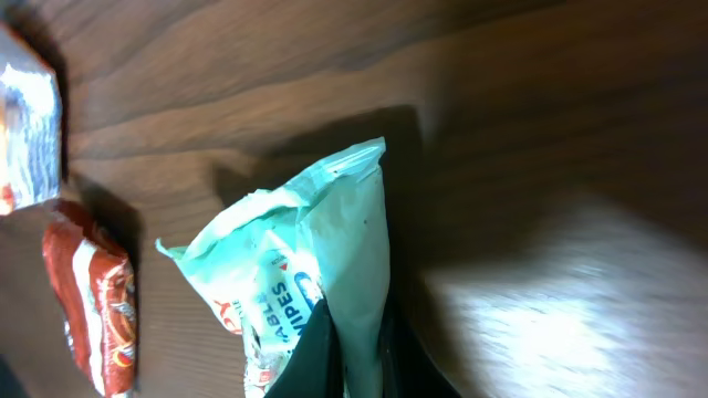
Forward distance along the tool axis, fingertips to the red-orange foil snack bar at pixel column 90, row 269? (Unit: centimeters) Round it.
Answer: 6cm or so.
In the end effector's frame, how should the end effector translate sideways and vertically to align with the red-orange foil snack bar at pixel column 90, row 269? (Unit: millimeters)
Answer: You'd move 120mm left and 27mm down.
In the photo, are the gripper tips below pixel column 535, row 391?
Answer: No.
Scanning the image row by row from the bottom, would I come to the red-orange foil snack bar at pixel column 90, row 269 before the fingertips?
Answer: No.
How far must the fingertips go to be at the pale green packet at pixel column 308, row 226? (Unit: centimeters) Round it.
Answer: Around 3cm, I'd say.
